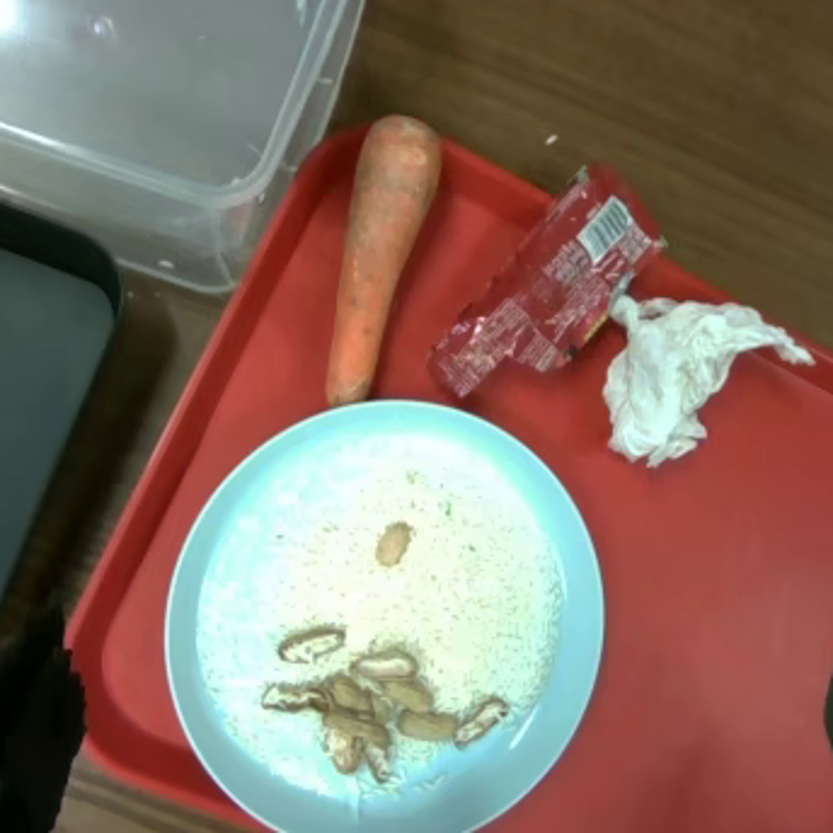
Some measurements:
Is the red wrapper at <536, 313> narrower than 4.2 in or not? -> Yes
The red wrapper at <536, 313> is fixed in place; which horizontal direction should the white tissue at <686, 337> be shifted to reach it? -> left
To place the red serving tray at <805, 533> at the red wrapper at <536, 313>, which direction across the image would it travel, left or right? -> left
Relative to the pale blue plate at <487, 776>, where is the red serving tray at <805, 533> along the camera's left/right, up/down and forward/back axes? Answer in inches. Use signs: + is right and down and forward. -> 6.6, -3.7, 2.6
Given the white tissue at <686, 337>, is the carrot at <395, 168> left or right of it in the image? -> left
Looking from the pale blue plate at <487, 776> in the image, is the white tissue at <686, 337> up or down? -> up
